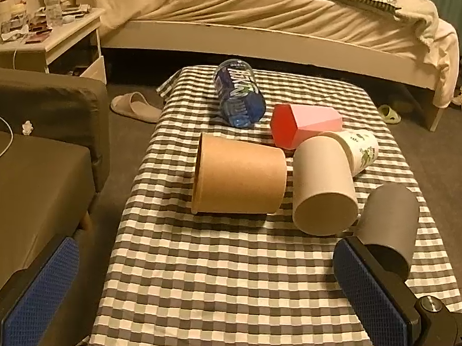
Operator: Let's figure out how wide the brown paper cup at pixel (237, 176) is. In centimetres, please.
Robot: 9.2 centimetres
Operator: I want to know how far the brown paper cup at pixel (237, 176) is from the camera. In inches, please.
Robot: 11.7 inches
